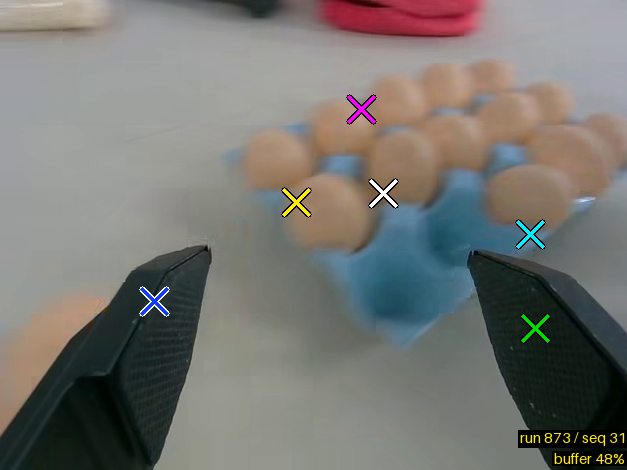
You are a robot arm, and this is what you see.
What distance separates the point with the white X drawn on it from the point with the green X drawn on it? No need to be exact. About 5 in apart.
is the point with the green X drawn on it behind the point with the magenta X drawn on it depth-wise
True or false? false
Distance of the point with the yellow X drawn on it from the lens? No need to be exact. Depth: 7 in.
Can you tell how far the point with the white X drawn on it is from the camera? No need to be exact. 8 in from the camera.
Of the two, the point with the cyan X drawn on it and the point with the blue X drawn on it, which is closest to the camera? The point with the blue X drawn on it is nearer the lens.
